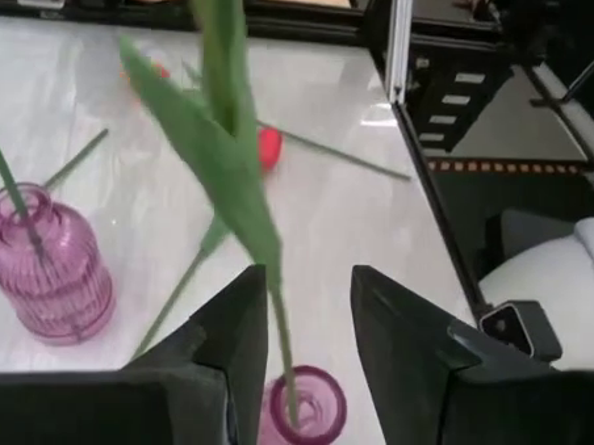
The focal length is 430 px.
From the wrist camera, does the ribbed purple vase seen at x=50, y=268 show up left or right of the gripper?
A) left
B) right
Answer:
A
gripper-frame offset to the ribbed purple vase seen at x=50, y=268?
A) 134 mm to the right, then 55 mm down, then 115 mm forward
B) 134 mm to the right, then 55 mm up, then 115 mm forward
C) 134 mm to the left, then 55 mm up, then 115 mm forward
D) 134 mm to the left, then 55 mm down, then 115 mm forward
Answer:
D
